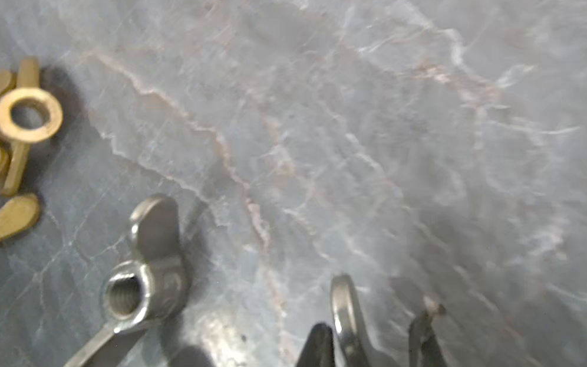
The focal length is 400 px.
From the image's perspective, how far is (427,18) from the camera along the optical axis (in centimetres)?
12.2

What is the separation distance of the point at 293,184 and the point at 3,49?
0.464 ft

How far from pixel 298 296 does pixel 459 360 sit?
49 mm

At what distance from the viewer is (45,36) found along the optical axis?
0.178 meters

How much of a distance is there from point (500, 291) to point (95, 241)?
0.441 feet

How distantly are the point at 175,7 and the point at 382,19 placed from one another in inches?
3.22

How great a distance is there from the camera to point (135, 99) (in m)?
0.159

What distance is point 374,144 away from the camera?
0.409ft

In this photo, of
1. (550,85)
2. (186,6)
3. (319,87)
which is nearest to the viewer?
(550,85)

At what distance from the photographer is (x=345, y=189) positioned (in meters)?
0.127

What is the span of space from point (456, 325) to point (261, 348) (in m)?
0.058

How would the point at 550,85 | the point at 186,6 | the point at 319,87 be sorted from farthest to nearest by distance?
1. the point at 186,6
2. the point at 319,87
3. the point at 550,85

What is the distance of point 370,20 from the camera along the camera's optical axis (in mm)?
129

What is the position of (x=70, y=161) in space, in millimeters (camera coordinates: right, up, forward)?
(-81, 9, 165)

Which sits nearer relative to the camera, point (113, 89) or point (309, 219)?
point (309, 219)

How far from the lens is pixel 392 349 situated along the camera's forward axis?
117mm

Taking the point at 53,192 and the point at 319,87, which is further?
the point at 53,192

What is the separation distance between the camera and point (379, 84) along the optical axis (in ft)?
0.413

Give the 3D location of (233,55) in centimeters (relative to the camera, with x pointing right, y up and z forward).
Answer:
(-2.1, 4.4, 14.6)

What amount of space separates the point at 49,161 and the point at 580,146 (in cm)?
18.4

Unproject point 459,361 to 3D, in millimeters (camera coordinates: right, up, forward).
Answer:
(46, -45, 110)

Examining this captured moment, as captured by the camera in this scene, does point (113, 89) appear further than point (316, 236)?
Yes

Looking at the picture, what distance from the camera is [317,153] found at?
131 mm
